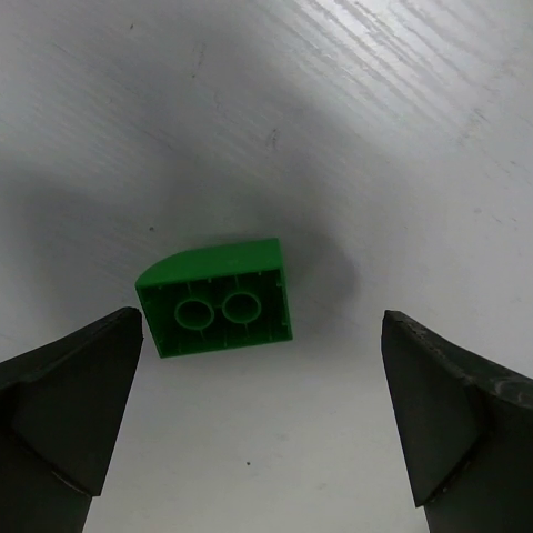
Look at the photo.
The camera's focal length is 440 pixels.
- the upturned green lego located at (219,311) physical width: 4.7 cm.
